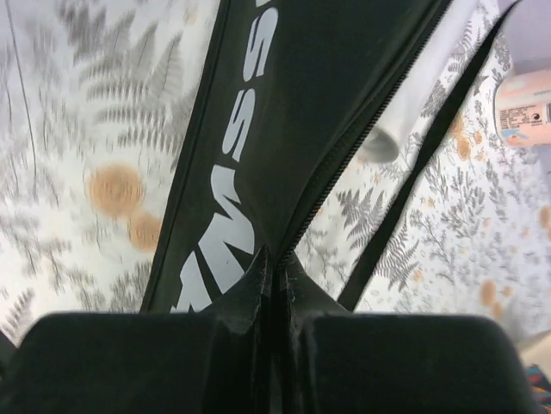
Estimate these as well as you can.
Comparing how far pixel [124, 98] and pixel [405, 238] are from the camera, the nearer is pixel [124, 98].
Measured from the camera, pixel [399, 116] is 32.4 centimetres away.
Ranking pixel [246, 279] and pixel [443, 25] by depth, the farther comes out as pixel [443, 25].
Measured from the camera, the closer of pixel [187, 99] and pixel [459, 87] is pixel [187, 99].
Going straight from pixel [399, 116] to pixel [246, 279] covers 27.8 centimetres.
